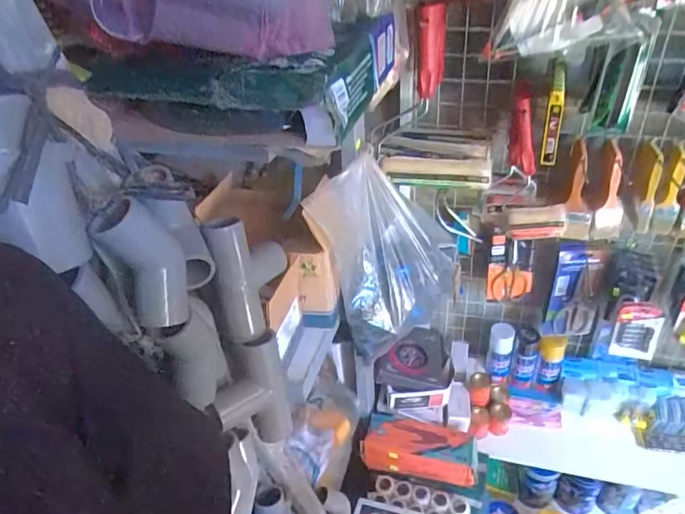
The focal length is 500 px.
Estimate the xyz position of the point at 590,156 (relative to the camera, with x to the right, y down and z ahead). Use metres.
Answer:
(0.509, -0.205, 0.996)

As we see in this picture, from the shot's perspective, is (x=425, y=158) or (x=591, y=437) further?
(x=591, y=437)

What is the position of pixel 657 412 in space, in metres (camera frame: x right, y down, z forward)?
(0.824, 0.407, 1.264)

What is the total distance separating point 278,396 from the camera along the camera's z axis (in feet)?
1.469

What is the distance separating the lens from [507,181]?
107.3 cm

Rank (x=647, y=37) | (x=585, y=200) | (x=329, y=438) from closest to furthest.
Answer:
1. (x=647, y=37)
2. (x=585, y=200)
3. (x=329, y=438)

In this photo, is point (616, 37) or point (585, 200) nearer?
point (616, 37)

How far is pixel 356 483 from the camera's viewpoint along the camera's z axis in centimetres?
125.3

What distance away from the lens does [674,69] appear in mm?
965

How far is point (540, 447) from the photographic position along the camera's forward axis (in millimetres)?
1280

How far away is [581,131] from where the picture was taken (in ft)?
3.460

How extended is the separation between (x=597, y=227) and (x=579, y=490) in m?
0.792

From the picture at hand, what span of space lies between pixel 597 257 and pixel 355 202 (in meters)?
0.637

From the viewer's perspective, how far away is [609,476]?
4.143 ft

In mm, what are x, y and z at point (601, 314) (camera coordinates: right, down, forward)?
(647, 142, 1217)

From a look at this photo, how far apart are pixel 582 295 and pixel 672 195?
0.322 m

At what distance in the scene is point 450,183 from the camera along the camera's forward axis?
0.959 metres

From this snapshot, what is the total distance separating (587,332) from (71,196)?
1.271 metres

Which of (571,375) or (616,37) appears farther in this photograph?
(571,375)

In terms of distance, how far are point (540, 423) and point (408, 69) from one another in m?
0.965

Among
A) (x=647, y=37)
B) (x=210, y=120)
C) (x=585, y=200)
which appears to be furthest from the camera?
(x=585, y=200)

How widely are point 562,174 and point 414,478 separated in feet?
2.629

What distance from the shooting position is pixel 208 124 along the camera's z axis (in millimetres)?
545
